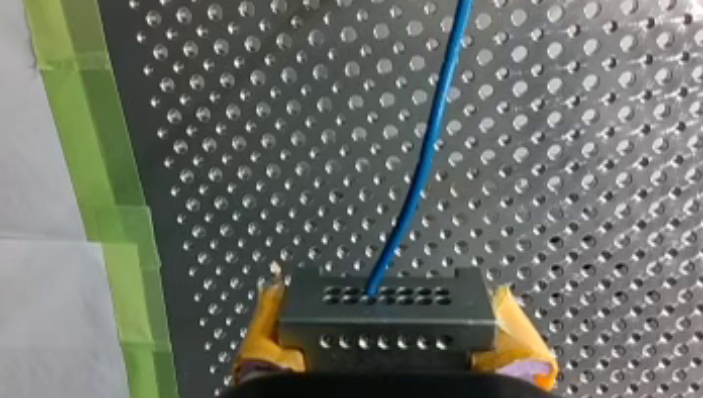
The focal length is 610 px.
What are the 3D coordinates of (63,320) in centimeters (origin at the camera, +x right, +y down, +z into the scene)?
(-22.1, 9.3, 47.7)

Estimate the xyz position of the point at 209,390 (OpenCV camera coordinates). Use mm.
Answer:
(-109, 148, 469)

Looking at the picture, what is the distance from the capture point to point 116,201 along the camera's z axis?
0.431 meters

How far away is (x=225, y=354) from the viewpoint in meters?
0.459

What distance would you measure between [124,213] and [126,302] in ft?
0.232

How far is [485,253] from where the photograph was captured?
0.398 m

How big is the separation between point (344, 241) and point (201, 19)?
166 mm

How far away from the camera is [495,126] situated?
1.219ft

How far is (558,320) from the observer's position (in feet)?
1.325

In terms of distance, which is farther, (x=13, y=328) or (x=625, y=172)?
(x=13, y=328)

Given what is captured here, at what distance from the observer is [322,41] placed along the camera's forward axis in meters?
0.375

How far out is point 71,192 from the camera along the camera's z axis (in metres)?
0.435

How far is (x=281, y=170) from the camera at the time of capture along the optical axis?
15.90 inches

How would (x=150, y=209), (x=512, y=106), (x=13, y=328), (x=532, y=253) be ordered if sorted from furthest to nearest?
(x=13, y=328), (x=150, y=209), (x=532, y=253), (x=512, y=106)

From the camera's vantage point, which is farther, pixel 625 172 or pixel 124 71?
pixel 124 71

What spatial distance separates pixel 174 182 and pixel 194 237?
4.0cm

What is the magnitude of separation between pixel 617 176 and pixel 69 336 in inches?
16.36
